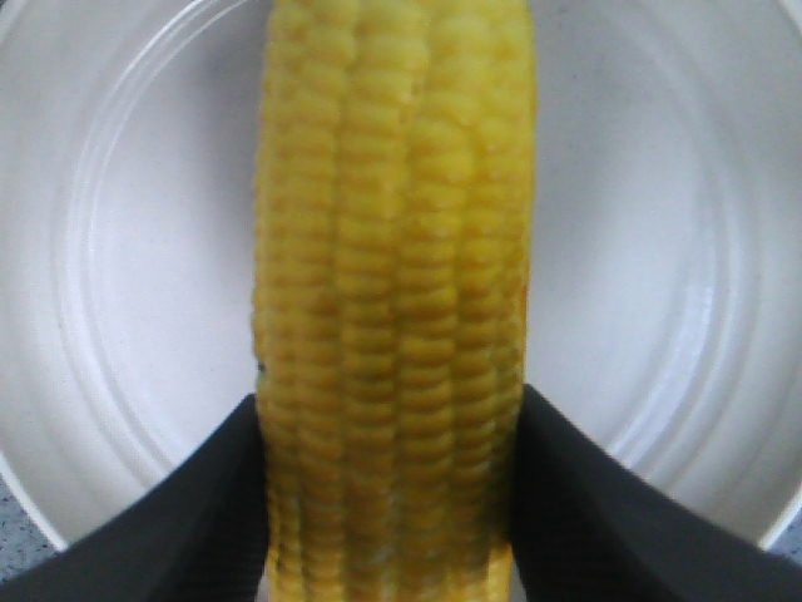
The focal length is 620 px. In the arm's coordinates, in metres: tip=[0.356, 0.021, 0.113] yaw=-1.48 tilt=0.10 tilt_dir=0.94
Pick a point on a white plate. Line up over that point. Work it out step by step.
White plate: pixel (667, 337)
Going straight down, the gripper lands at: (388, 429)
Offset right in the image ≈ 0.067 m
Offset up in the image ≈ 0.006 m
Image right, in the arm's axes = (cos(yaw), sin(yaw)) = (cos(-1.48), sin(-1.48)) = (0.091, -0.996)
Image up, in the arm's axes = (-sin(yaw), cos(yaw)) = (0.996, 0.091)
Move = offset right × image right + offset up × image up = 0.067 × (0.091, -0.996) + 0.006 × (0.996, 0.091) = (0.012, -0.066) m
Target = tip + move = (0.356, 0.021) + (0.012, -0.066) = (0.368, -0.045) m
Length of the move = √(0.012² + (-0.066)²) = 0.067 m
Lined up before moving (within 0.02 m)? 0.067 ≥ 0.02, so no
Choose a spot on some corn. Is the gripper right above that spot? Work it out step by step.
Corn: pixel (396, 157)
Going straight down, the gripper lands at: (388, 429)
Offset right in the image ≈ 0.001 m
Offset up in the image ≈ 0.055 m
Image right, in the arm's axes = (cos(yaw), sin(yaw)) = (cos(-1.48), sin(-1.48)) = (0.091, -0.996)
Image up, in the arm's axes = (-sin(yaw), cos(yaw)) = (0.996, 0.091)
Move = offset right × image right + offset up × image up = 0.001 × (0.091, -0.996) + 0.055 × (0.996, 0.091) = (0.055, 0.004) m
Target = tip + move = (0.356, 0.021) + (0.055, 0.004) = (0.411, 0.025) m
Length of the move = √(0.055² + 0.004²) = 0.055 m
Lined up (within 0.02 m)? 0.055 ≥ 0.02, so no
